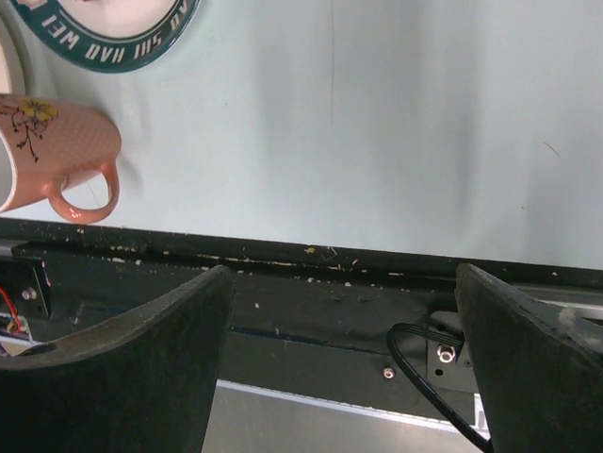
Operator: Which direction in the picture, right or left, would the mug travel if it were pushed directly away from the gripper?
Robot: left
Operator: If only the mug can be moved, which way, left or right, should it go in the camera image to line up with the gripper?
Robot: right
